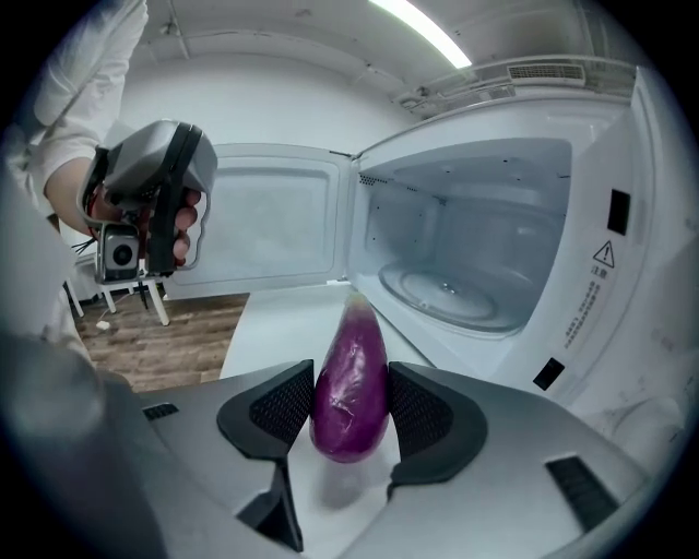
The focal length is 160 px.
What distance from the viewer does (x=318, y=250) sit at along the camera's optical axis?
0.991 ft

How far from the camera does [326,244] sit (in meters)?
0.303

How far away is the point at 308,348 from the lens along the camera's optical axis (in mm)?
191

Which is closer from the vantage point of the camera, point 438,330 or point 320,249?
point 438,330

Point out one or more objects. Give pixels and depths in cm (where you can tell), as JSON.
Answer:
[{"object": "glass turntable", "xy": [452, 289]}, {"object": "purple eggplant", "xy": [353, 376], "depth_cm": 8.3}]

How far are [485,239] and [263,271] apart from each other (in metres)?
0.469

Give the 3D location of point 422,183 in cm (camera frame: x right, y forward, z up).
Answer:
(14.9, 30.1, 20.3)

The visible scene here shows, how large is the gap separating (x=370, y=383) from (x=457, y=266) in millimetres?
408

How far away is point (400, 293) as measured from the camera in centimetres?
22.6

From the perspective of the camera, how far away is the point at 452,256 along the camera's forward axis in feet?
1.282

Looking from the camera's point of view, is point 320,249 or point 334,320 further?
point 320,249

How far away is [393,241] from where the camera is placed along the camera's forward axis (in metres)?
0.382

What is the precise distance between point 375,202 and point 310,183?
0.135 m

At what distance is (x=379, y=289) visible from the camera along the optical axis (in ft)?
0.811

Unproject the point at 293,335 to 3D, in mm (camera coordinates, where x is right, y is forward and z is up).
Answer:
(-77, 207, -73)

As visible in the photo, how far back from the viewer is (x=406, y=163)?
0.182 meters

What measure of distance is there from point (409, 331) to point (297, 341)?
0.141m

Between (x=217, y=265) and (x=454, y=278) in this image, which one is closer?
(x=217, y=265)
